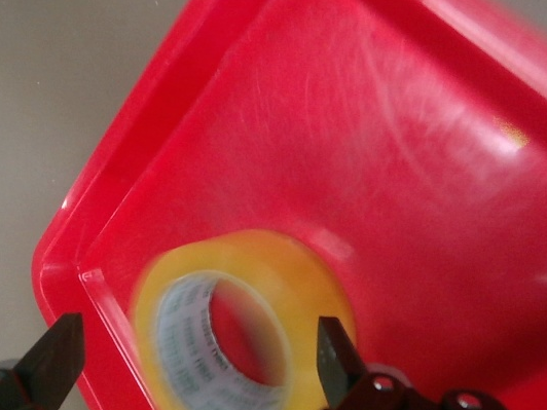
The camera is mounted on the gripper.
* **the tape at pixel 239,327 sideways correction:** Right: 0.7 inches
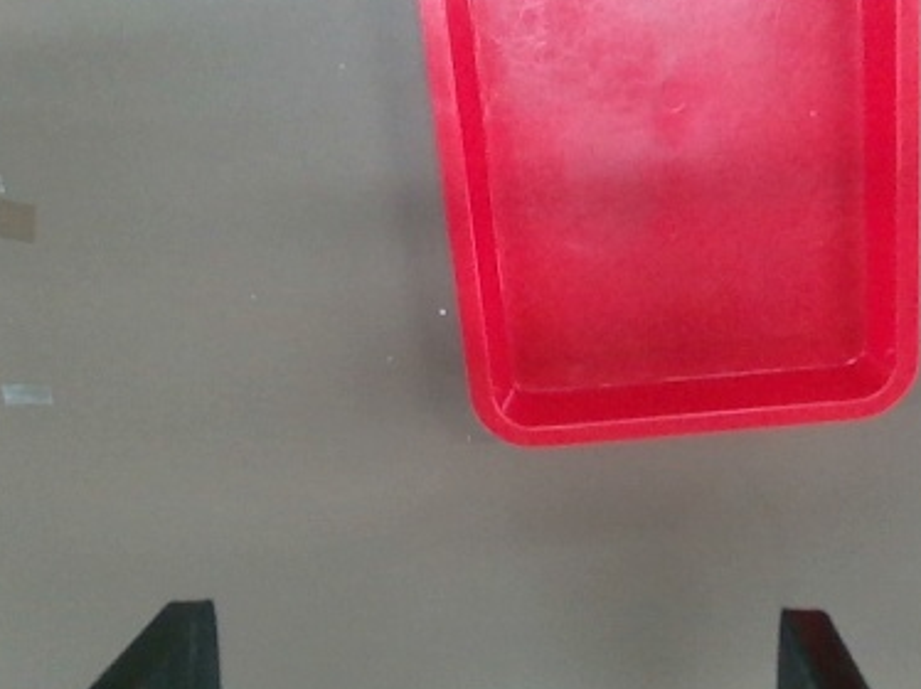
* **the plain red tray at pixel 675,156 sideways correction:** Right: 3.0 inches
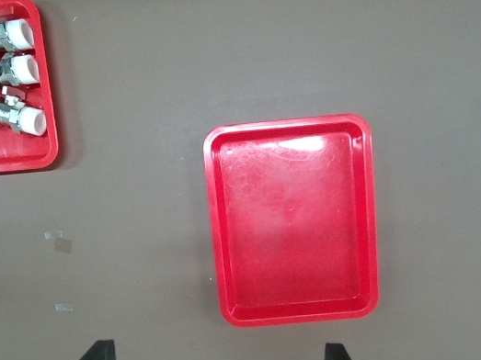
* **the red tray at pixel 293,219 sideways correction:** Right: 3.7 inches
